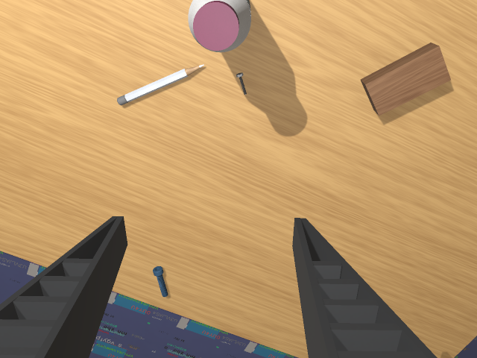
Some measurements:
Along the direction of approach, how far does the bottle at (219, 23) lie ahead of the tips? 17.6 cm
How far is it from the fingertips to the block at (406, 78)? 33.0 cm
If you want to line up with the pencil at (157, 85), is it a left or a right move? left
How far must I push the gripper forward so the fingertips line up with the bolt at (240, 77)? 30.1 cm
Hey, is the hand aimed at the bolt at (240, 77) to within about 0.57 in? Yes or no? no
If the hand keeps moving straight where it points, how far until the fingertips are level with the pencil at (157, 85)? 29.9 cm
